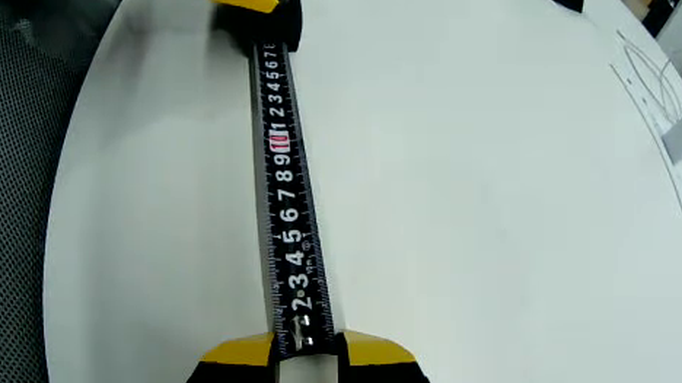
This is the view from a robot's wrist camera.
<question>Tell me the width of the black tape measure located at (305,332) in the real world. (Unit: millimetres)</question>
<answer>Around 23mm, I'd say.</answer>
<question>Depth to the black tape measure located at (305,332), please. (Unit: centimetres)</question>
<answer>Maybe 11.4cm.</answer>
